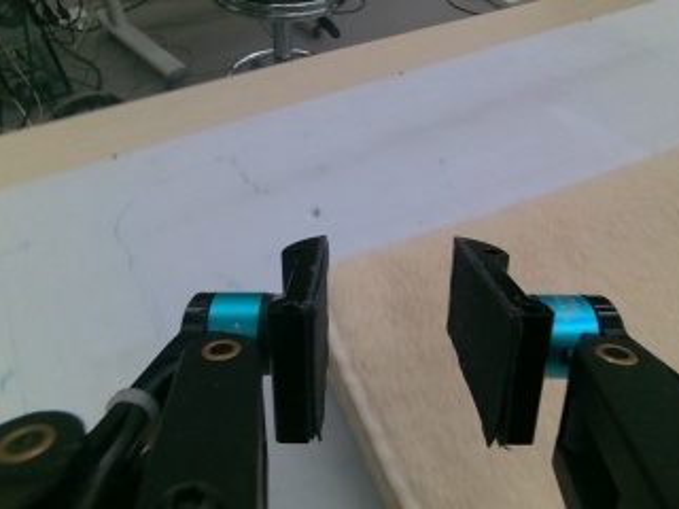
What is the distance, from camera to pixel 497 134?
288mm

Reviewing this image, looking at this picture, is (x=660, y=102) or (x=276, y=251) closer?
(x=276, y=251)

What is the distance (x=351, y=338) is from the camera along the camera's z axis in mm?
185

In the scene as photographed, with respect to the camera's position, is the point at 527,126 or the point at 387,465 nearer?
the point at 387,465

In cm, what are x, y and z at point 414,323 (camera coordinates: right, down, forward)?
(3.1, 2.9, 19.1)

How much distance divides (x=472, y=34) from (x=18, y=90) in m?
1.37

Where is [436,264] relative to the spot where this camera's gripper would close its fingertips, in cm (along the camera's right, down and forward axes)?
(3.3, -0.3, 9.7)

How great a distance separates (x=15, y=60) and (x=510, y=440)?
1.59 m

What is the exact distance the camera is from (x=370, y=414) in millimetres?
166

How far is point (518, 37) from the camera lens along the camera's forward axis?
375mm

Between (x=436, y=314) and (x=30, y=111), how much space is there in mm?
1514

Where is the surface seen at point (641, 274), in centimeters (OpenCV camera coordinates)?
(13.1, 0.9, 19.6)

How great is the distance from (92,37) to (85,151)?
165.8cm

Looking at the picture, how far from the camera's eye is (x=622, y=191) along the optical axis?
0.746 ft

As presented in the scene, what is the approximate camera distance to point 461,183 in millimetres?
259

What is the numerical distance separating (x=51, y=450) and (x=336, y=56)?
1.164 feet

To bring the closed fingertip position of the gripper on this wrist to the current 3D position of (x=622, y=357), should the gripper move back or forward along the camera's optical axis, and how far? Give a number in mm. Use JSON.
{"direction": "back", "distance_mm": 44}

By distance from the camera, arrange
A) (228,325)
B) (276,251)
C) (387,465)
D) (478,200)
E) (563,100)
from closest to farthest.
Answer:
(228,325) → (387,465) → (276,251) → (478,200) → (563,100)

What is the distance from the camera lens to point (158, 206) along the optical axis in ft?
0.79

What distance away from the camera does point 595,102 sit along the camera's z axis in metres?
0.31

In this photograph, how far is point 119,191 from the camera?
246mm

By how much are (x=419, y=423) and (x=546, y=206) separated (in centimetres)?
12.5

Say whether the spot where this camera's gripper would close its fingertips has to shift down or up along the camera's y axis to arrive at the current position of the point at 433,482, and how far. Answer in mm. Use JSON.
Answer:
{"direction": "down", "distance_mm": 70}

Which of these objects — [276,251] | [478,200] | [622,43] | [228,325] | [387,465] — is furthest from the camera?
[622,43]

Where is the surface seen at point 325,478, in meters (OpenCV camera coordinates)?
(-0.005, 0.079, 0.161)

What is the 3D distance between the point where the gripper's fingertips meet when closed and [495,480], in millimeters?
91
